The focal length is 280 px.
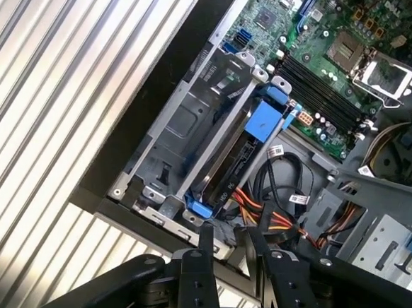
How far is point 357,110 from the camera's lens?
37.0cm

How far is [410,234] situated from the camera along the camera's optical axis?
23.9cm

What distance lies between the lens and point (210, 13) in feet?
0.614

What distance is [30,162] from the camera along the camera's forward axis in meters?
0.352

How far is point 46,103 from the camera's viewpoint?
347 millimetres

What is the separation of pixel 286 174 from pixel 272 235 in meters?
0.177

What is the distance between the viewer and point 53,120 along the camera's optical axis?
350 millimetres

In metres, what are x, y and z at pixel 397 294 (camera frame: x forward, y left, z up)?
(0.087, -0.061, -0.045)

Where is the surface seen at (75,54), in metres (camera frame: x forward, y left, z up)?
(0.345, 0.160, 0.122)

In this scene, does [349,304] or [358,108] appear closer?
[349,304]

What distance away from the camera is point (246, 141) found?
0.222m

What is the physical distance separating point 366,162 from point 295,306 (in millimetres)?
373

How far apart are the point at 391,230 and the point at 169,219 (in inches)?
7.50

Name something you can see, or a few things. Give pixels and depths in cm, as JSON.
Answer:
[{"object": "metal drive cage", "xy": [189, 127], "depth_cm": 36.9}]

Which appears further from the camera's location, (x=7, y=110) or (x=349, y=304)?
(x=7, y=110)

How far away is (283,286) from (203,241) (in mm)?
57

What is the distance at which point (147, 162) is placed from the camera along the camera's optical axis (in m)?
0.284

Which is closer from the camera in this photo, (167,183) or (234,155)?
(234,155)
